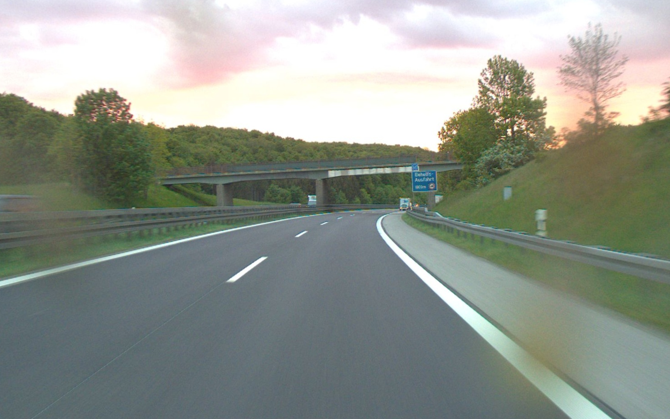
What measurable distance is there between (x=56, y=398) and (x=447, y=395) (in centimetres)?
303

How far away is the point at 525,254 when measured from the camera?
18117 mm

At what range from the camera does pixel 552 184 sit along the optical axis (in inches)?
1507

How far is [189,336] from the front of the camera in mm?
8200

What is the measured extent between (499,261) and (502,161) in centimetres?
5172

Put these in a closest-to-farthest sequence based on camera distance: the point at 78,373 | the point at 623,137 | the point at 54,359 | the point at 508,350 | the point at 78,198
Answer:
the point at 78,373
the point at 54,359
the point at 508,350
the point at 623,137
the point at 78,198

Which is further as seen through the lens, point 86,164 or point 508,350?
point 86,164

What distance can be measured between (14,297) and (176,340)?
4497 millimetres

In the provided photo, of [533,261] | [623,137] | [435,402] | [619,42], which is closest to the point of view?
[435,402]

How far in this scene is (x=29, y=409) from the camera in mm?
5320

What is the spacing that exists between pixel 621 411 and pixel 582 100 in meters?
47.7

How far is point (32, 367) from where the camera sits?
6.67m

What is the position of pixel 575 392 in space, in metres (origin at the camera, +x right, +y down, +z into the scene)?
(1.98, 1.43, 5.98)

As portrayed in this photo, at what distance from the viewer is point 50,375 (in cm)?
643

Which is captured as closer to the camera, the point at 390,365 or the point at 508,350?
the point at 390,365

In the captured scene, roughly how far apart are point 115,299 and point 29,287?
217cm

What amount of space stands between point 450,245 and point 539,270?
1045 centimetres

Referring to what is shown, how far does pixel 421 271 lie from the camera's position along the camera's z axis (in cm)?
1633

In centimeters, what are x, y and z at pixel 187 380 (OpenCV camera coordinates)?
(-126, 140, 631)

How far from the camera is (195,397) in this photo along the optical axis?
5.72m

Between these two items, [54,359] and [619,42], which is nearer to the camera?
[54,359]

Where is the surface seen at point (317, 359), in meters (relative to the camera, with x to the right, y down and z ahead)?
(-0.17, 1.40, 7.18)

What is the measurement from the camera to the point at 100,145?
74.3m
